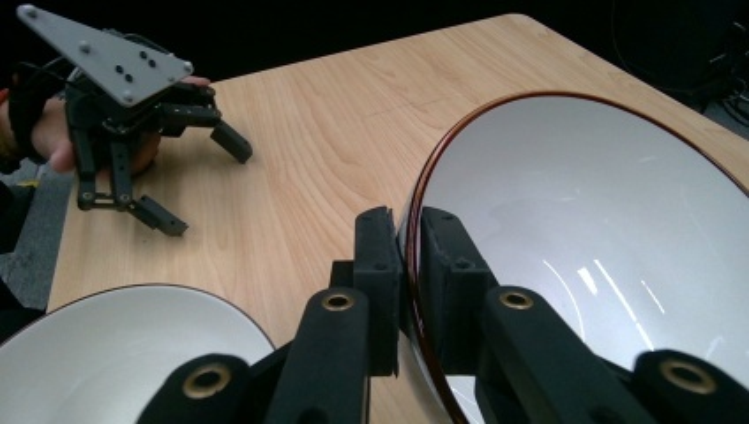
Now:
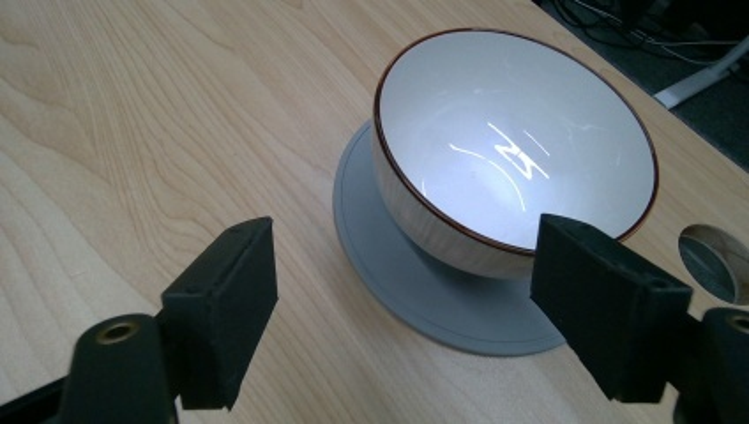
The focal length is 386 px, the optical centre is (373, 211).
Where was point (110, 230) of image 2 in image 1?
hidden
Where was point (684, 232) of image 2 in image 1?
out of view
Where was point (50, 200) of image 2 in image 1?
hidden
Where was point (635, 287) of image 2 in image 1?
on the gripper
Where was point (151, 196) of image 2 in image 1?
hidden
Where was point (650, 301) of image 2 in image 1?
on the gripper
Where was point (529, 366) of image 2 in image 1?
out of view
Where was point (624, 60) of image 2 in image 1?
out of view
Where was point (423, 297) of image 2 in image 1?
hidden
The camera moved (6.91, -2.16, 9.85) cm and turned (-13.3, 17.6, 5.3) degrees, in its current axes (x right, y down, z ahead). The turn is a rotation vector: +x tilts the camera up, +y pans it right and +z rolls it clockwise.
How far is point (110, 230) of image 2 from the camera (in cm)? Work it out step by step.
In image 1: hidden, so can't triangulate
Depth ≈ 17.8 cm
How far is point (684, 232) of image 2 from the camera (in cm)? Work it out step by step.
In image 1: out of view, so can't triangulate
Depth ≈ 24.1 cm
